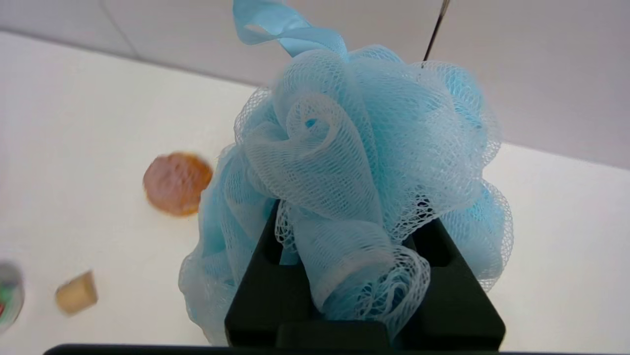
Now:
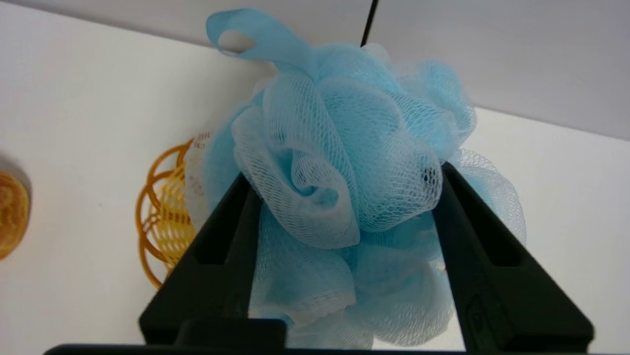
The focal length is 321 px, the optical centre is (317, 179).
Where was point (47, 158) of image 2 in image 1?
[212, 162]
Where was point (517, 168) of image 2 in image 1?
[508, 176]
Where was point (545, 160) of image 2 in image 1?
[528, 172]
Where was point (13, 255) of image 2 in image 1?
[193, 216]
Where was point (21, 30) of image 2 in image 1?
[200, 91]
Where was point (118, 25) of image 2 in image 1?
[254, 88]
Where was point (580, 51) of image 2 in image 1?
[530, 101]
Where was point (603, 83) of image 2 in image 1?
[550, 119]
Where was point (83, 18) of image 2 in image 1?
[234, 85]
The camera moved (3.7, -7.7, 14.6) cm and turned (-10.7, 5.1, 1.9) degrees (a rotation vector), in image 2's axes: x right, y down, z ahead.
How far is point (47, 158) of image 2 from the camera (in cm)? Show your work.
In image 1: (212, 162)
Lens distortion: small
Corrected for the turn = (212, 162) rotated by (10.7, -5.1, -1.9) degrees = (174, 103)
Shift in x = 174 - 47 = 127 px
Pixels from centre = 174 - 317 = -143 px
Depth = (focal length × move right - pixels from centre × move ahead) / shift = (321 × 3.7 - (-143) × 14.6) / 127 = (1187.7 - (-2087.8)) / 127 = 3275.5 / 127 = 25.8 cm
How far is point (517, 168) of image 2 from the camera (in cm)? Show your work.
In image 1: (508, 176)
Lens distortion: small
Corrected for the turn = (508, 176) rotated by (10.7, -5.1, -1.9) degrees = (473, 111)
Shift in y = 111 - 168 = -57 px
Pixels from centre = 111 - 179 = -68 px
Depth = (focal length × move down - pixels from centre × move ahead) / shift = (321 × (-7.7) - (-68) × 14.6) / (-57) = (-2471.7 - (-992.8)) / (-57) = -1478.9 / (-57) = 25.9 cm
